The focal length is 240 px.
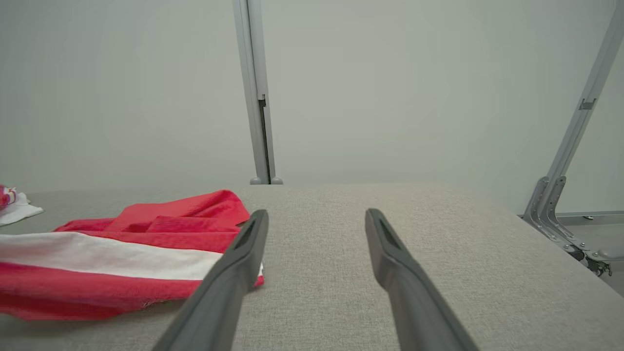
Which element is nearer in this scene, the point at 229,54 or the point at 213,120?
the point at 229,54

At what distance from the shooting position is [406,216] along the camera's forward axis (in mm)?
367

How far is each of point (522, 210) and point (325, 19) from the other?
97.2 centimetres

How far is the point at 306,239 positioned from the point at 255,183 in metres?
0.577

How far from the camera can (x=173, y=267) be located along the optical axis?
225mm

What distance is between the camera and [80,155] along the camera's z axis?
31.32 inches

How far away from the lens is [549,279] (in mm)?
258

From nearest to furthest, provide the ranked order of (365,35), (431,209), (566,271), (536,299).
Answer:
1. (536,299)
2. (566,271)
3. (431,209)
4. (365,35)

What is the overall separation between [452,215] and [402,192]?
9.8cm

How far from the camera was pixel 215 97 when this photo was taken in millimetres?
714

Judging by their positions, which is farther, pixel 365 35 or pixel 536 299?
pixel 365 35

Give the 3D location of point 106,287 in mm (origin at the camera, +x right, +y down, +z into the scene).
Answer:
(-168, 75, 191)

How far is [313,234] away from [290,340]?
5.54 inches

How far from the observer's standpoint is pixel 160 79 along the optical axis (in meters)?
0.689

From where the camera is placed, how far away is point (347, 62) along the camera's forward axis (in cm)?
67.1

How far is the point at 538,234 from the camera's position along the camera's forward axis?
0.347 metres

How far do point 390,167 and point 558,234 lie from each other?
65.7 cm

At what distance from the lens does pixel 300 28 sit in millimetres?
633

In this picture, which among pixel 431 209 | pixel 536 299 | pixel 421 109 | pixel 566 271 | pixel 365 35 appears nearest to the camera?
pixel 536 299

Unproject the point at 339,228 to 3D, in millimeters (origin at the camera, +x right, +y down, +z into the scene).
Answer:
(37, 44, 333)

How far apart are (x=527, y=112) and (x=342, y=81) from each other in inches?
23.17

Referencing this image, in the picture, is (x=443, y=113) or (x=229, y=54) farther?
(x=443, y=113)

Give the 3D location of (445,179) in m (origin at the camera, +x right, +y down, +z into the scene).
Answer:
(0.464, -0.060, 0.832)
